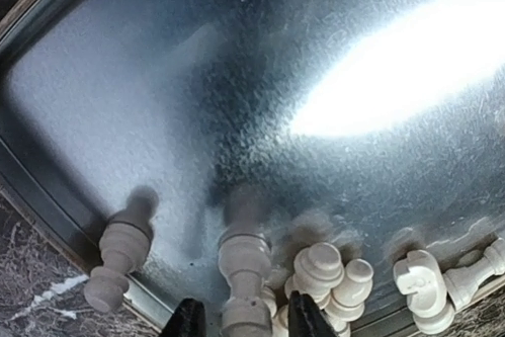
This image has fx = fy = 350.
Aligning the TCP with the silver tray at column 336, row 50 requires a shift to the right.
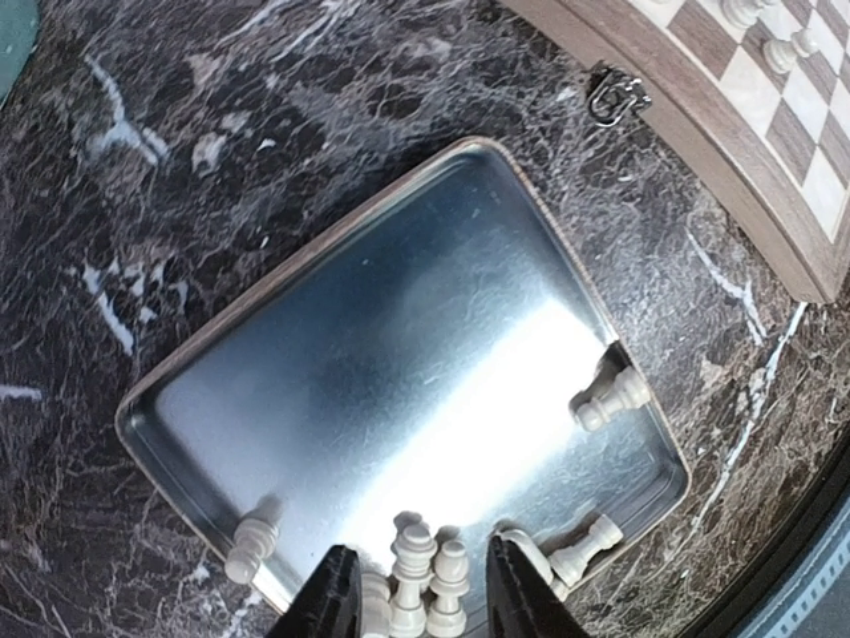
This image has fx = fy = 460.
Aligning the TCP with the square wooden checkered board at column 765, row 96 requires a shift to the right.
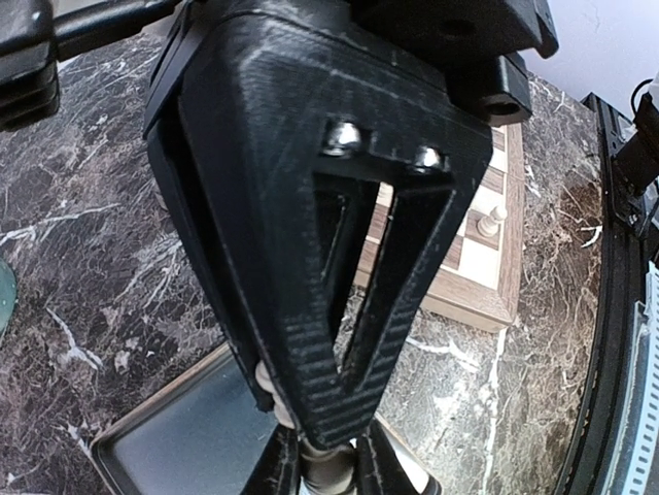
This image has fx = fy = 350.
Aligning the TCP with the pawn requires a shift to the right.
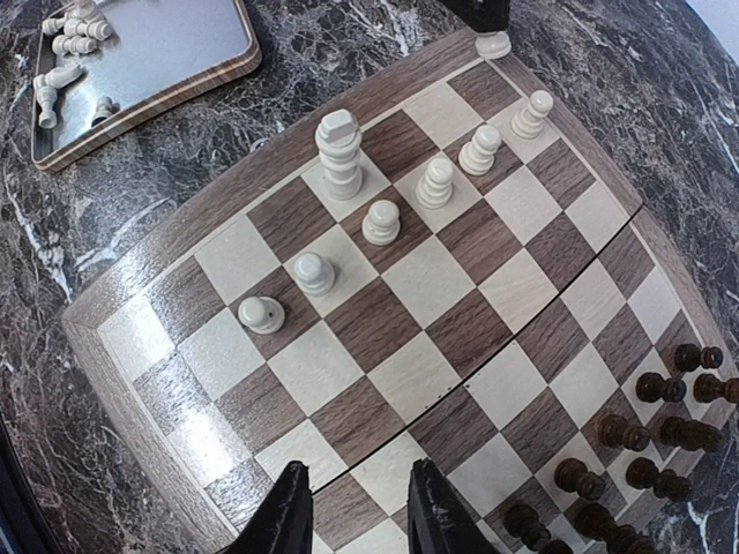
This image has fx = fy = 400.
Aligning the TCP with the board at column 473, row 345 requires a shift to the right.
